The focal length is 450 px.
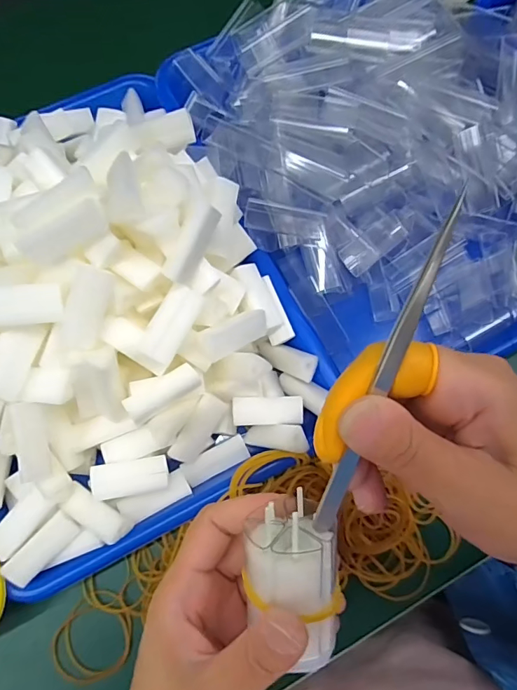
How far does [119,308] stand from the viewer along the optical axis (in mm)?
254

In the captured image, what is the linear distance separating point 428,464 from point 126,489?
7.42 inches

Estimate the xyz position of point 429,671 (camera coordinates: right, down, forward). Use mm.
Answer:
(106, 204, 267)

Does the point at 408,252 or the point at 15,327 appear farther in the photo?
the point at 408,252

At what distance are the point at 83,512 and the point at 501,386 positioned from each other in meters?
0.236

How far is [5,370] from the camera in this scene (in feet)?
0.788

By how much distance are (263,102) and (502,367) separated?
274mm

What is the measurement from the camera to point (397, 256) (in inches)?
12.92

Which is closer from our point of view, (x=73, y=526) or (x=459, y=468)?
(x=459, y=468)

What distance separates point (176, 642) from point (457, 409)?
152mm

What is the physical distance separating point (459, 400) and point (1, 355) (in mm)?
226

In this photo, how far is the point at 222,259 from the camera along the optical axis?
0.939 feet

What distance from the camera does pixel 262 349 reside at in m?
0.317

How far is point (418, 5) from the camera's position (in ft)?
1.094

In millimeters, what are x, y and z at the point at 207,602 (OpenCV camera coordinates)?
(-24, 120, 200)

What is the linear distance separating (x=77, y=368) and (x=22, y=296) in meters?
0.047

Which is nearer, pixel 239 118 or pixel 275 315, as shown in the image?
pixel 275 315

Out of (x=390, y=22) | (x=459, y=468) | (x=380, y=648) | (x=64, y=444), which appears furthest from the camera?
(x=390, y=22)

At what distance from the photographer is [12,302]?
23.7cm

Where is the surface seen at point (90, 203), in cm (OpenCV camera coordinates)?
(-8.2, -6.8, 22.3)

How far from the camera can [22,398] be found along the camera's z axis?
0.245 m

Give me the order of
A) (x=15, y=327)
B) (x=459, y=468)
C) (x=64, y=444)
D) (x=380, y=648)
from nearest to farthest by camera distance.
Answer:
(x=459, y=468) < (x=15, y=327) < (x=64, y=444) < (x=380, y=648)

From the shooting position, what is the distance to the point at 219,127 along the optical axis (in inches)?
13.40
